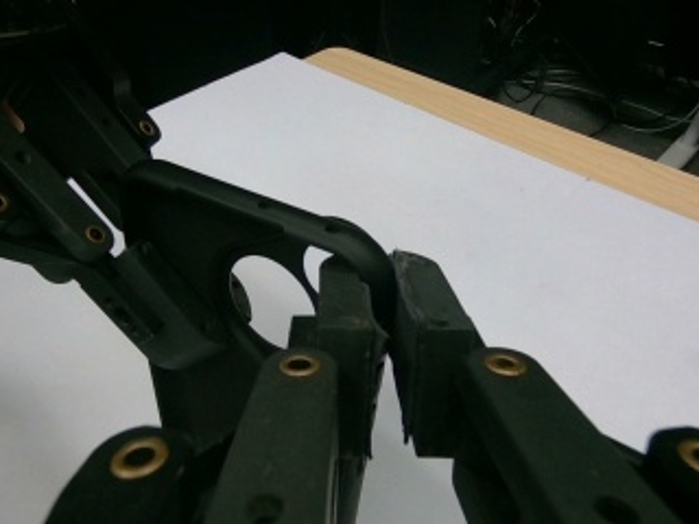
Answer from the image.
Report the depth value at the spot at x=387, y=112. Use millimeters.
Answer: 497 millimeters.
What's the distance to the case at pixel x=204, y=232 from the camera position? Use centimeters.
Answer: 12.0 centimeters.
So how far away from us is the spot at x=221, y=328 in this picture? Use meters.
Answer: 0.134 meters.
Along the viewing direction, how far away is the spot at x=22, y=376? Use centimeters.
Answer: 28.8 centimeters.
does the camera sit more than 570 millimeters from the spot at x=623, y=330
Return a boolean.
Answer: False
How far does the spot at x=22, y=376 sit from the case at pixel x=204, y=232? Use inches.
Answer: 9.8 inches.
